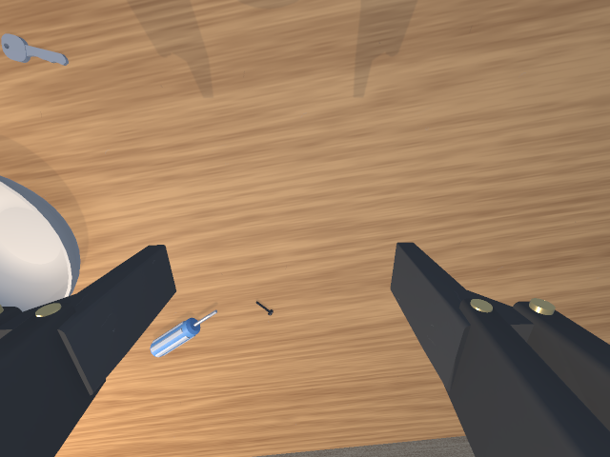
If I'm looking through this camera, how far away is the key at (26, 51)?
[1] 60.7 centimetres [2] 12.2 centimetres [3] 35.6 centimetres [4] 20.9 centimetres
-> 4
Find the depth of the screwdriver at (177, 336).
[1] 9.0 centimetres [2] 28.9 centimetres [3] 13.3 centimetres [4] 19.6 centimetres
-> 2
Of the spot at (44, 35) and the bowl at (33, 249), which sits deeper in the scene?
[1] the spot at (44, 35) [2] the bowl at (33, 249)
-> 2
